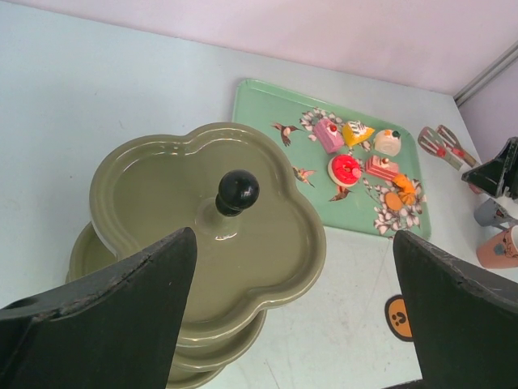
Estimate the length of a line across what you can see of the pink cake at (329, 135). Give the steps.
Real size: about 7.1 cm
Edges: (320, 121), (339, 149)
Apparent size = sqrt((339 - 320)^2 + (149 - 121)^2) = 34 px
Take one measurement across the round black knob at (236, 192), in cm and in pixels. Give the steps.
Real size: about 2.7 cm
Edges: (218, 189), (256, 197)
Apparent size = sqrt((256 - 218)^2 + (197 - 189)^2) = 39 px
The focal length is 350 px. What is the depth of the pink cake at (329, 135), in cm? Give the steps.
Distance from the camera = focal length * real size / apparent size = 350 * 7.1 / 34 = 73.1 cm
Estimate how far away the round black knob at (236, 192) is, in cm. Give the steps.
Distance from the camera = focal length * real size / apparent size = 350 * 2.7 / 39 = 24.2 cm
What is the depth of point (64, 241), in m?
0.476
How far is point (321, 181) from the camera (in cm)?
69.8
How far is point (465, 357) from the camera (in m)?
0.088
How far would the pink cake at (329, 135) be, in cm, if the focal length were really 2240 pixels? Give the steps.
Distance from the camera = focal length * real size / apparent size = 2240 * 7.1 / 34 = 467.8 cm
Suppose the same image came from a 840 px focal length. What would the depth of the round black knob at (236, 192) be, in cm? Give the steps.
Distance from the camera = focal length * real size / apparent size = 840 * 2.7 / 39 = 58.2 cm
